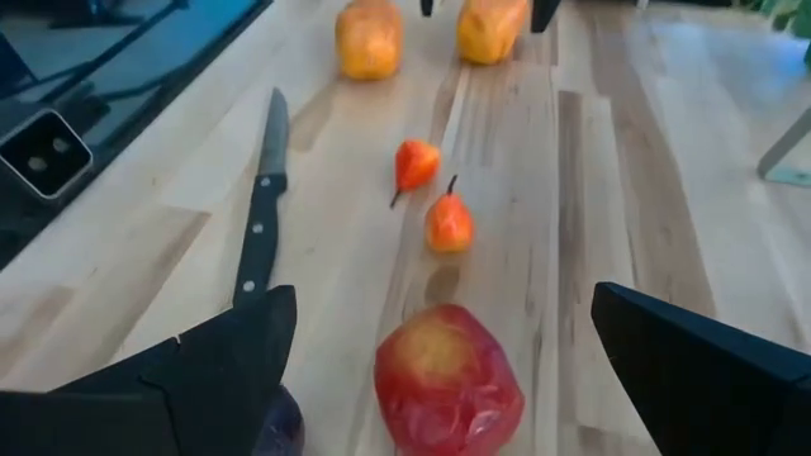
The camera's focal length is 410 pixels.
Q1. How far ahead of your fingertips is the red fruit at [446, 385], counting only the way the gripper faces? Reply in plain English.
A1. The axial distance from the jaws to the red fruit at [446, 385] is 0.020 m.

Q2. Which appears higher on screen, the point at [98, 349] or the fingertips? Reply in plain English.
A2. The fingertips are higher in the photo.

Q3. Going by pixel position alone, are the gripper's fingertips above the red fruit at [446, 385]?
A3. Yes.

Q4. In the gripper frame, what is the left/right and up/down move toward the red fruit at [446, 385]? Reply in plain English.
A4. To line the gripper up with the red fruit at [446, 385] in its own frame, it should move 0.001 m to the right and 0.047 m down.

